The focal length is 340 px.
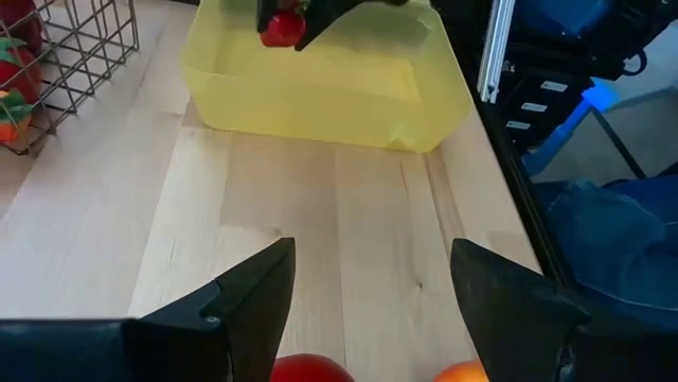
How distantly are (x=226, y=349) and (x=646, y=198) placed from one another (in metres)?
0.591

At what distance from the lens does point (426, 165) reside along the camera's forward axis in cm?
33.9

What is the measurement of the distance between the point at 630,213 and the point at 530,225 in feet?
0.475

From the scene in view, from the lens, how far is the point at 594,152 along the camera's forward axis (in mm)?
1577

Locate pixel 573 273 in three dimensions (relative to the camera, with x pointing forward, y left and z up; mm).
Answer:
(314, -214, -72)

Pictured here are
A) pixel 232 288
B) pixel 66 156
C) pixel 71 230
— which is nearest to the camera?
pixel 232 288

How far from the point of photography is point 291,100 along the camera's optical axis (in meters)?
0.287

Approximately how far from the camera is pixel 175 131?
0.298m

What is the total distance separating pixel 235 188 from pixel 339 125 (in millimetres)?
107

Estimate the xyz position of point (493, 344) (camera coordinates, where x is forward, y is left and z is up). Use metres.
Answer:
(0.080, -0.035, -0.035)

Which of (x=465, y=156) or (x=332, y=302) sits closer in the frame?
(x=332, y=302)

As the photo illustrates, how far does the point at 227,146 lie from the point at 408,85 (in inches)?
8.75

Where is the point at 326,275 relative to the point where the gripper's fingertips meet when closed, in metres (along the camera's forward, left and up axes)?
(0.144, 0.021, -0.040)

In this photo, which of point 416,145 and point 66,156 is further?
point 416,145

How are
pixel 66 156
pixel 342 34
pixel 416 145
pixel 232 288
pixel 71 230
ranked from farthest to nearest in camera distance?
pixel 342 34
pixel 416 145
pixel 66 156
pixel 71 230
pixel 232 288

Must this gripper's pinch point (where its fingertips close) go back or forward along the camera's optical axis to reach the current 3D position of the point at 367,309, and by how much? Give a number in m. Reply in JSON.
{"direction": "forward", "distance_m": 0.137}

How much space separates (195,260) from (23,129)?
15.6 centimetres

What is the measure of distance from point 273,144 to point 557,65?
1.508 feet

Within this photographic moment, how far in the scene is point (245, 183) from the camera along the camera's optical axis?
0.283 metres

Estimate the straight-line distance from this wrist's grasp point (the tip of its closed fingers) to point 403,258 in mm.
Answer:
173

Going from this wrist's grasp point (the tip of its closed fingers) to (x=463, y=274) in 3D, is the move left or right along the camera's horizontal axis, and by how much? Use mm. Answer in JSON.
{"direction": "right", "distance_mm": 23}

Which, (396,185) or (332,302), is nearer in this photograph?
(332,302)

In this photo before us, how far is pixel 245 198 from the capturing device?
0.275 m

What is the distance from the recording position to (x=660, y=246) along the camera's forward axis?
352 millimetres

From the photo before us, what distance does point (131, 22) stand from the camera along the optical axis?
332 mm

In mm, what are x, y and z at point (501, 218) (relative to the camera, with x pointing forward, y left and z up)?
(322, -150, -22)

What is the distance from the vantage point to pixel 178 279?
0.754 ft
